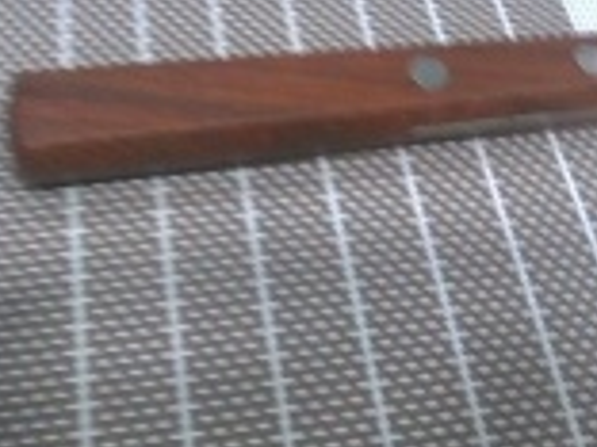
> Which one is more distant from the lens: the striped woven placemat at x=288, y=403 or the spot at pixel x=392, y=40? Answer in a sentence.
The spot at pixel x=392, y=40 is the more distant one.
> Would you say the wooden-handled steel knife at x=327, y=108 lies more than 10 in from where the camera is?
No.
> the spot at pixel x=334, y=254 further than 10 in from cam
No.
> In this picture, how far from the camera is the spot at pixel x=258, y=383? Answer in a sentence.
The camera is 4 in from the spot at pixel x=258, y=383.
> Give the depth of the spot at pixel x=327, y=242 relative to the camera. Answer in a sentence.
The spot at pixel x=327, y=242 sits about 5 in away.
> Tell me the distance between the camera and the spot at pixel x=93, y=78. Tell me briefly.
About 5 in from the camera.
